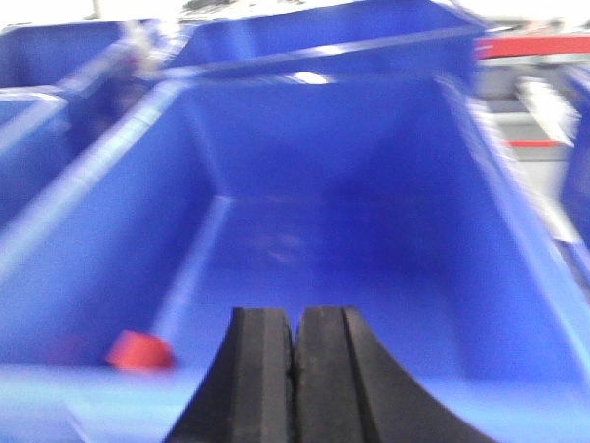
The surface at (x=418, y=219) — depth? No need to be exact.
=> approx. 62 cm
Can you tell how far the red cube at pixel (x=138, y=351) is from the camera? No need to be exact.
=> approx. 42 cm
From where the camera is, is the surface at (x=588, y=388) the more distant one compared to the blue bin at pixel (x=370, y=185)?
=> no
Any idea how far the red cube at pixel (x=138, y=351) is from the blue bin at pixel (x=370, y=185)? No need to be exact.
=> approx. 38 cm
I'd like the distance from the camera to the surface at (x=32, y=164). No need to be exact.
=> approx. 54 cm
